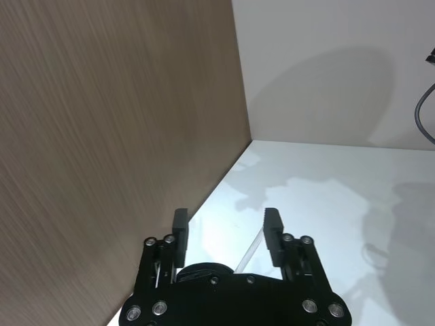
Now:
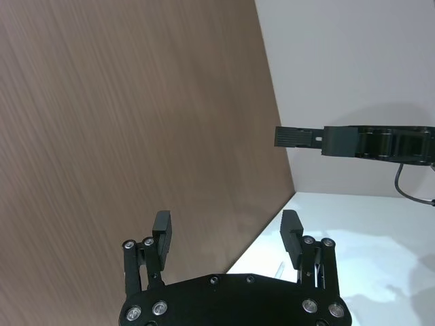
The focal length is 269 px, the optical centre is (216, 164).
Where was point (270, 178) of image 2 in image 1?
[229, 126]
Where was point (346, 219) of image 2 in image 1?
[305, 168]
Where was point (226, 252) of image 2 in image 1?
[184, 207]
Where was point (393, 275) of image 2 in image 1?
[351, 222]
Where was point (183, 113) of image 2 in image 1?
[131, 42]
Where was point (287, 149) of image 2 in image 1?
[246, 95]
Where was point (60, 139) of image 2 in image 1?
out of view
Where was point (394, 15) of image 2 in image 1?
out of view
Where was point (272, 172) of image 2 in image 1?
[231, 119]
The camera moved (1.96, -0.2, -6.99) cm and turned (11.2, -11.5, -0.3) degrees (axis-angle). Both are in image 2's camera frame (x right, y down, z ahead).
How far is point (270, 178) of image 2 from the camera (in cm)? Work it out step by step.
Same point in image 1: (229, 126)
Lens distortion: small
Corrected for the turn = (229, 126) rotated by (-11.2, 11.5, 0.3) degrees = (284, 179)
Parallax in x = 284 - 270 = 14 px
Pixels from centre = 284 - 216 = 68 px
Depth = (focal length · move right - pixels from centre · move ahead) / parallax = (269 · 1.96 - 68 · (-6.99)) / 14 = (527.24 - (-475.32)) / 14 = 1002.56 / 14 = 71.6 cm
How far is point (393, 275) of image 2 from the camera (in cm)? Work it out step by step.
Same point in image 1: (351, 222)
Lens distortion: small
Corrected for the turn = (351, 222) rotated by (-11.2, 11.5, 0.3) degrees = (440, 295)
Parallax in x = 440 - 393 = 47 px
Pixels from centre = 440 - 216 = 224 px
Depth = (focal length · move right - pixels from centre · move ahead) / parallax = (269 · 1.96 - 224 · (-6.99)) / 47 = (527.24 - (-1565.76)) / 47 = 2093 / 47 = 44.5 cm
